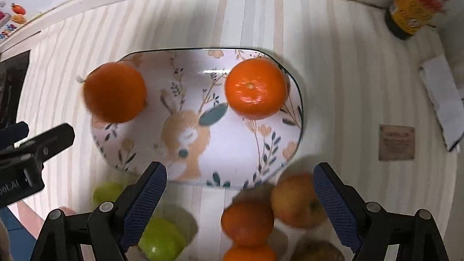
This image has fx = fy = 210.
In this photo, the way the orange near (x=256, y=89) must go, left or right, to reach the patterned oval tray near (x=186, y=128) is left.
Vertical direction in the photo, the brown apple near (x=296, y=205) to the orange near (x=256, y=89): up.
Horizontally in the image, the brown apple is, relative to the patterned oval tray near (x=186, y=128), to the right.
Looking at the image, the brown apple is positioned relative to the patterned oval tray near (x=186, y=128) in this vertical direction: down.
